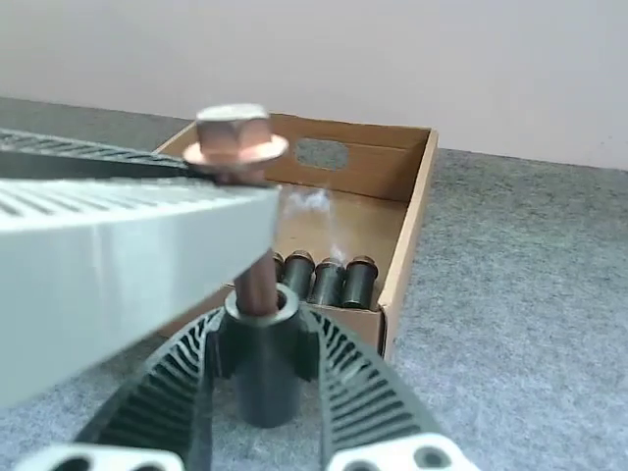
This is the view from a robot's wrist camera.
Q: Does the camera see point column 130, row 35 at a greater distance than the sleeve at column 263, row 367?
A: Yes.
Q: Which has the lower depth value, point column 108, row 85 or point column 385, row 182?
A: point column 385, row 182
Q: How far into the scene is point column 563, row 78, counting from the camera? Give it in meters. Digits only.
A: 0.375
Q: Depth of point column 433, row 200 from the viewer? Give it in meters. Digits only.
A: 0.381
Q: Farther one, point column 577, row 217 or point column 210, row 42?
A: point column 210, row 42
